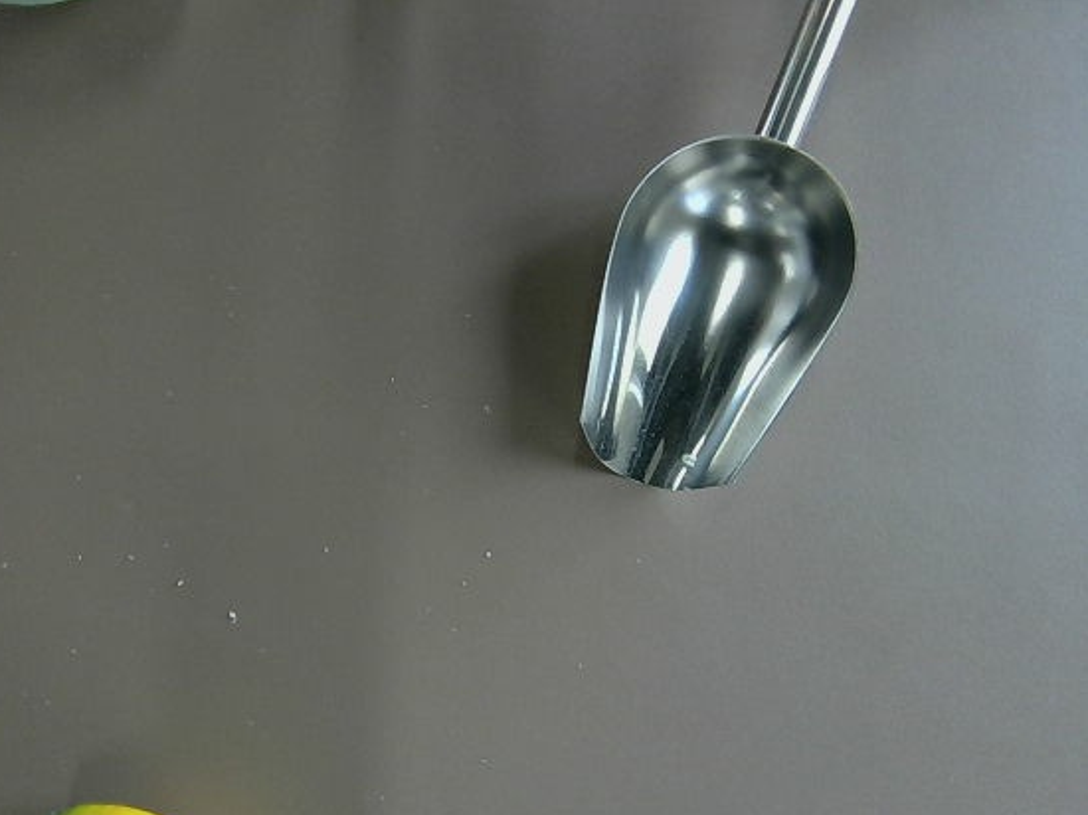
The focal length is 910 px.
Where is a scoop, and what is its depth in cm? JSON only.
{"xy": [726, 285], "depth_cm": 39.4}
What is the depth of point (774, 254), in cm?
39.1
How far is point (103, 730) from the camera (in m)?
0.393
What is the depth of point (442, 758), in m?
0.392
